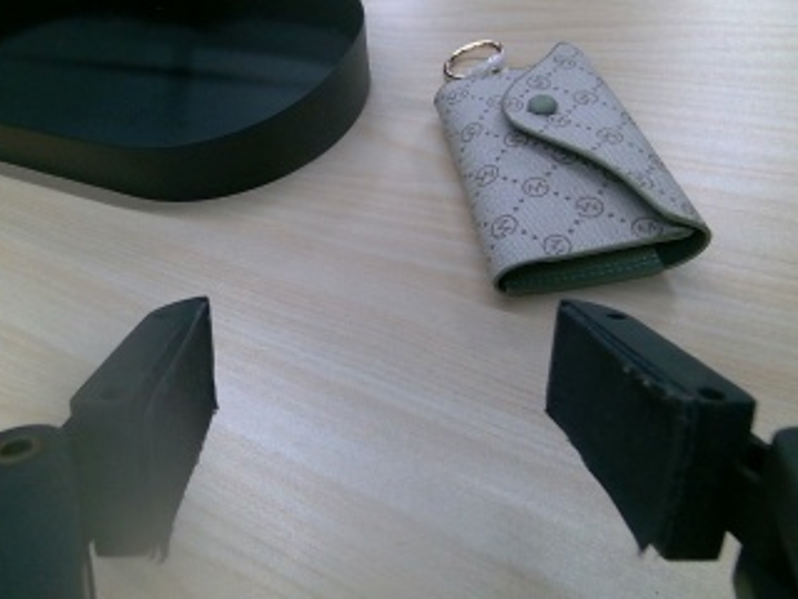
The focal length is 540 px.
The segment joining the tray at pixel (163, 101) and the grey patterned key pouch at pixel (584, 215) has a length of 8.6 inches.
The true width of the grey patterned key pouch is 2.4 inches.
